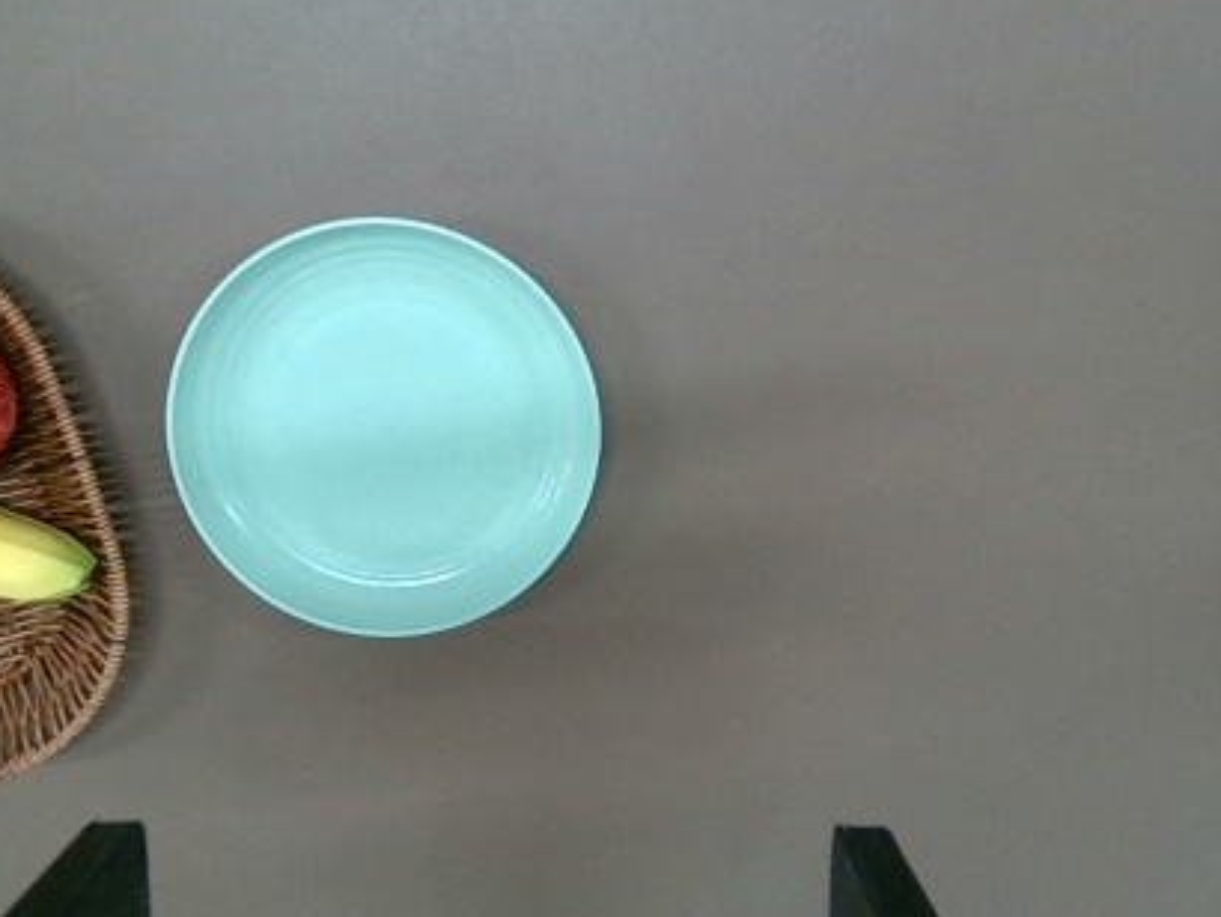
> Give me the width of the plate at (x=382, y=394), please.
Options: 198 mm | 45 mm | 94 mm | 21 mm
198 mm
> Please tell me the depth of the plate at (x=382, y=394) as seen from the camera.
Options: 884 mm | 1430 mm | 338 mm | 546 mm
546 mm
